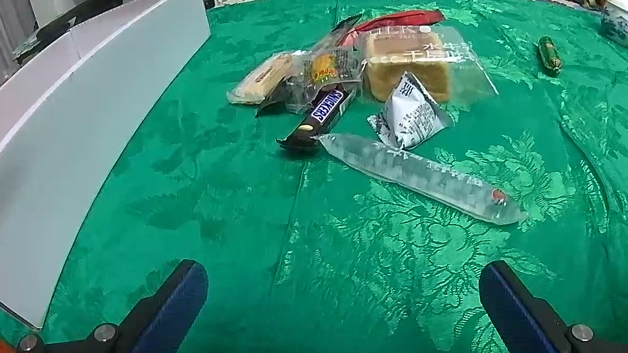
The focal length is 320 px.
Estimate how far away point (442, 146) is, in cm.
23.9
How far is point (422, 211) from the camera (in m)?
0.198
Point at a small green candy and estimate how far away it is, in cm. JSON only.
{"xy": [550, 55], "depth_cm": 31.7}
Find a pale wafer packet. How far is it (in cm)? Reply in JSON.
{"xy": [262, 78], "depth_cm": 30.7}
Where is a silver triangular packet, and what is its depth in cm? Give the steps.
Location: (410, 119)
Endpoints: (388, 97), (425, 141)
Apparent size = √((425 − 388)² + (141 − 97)²) = 57 px
Physical size ≈ 4.2 cm
Depth = focal length × physical size ÷ apparent size = 320 × 4.2 ÷ 57 = 23.6 cm
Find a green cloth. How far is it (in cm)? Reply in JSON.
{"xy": [337, 281], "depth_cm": 16.9}
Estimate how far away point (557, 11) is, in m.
0.519
